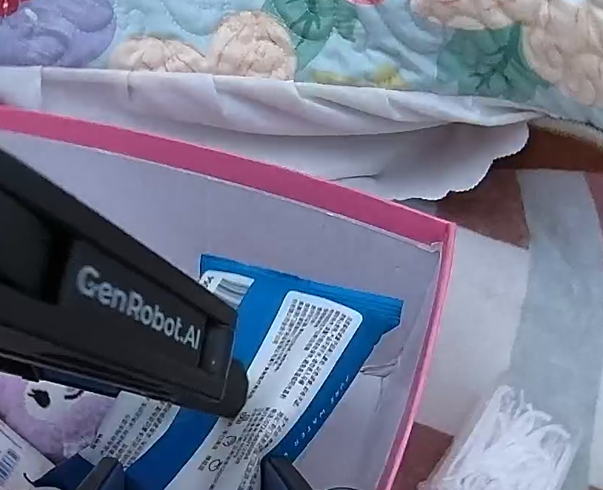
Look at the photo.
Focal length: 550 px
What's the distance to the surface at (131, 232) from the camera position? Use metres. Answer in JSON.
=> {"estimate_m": 0.293}
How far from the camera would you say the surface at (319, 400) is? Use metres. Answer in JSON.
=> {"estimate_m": 0.142}
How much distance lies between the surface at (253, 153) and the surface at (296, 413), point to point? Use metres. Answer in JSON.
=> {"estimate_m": 0.231}
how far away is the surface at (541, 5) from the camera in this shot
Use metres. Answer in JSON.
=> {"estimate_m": 0.221}
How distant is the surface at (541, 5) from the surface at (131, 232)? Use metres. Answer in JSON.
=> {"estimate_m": 0.242}
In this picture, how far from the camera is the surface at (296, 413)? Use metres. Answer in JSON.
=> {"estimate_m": 0.140}
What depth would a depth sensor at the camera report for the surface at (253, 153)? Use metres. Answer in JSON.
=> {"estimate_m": 0.345}
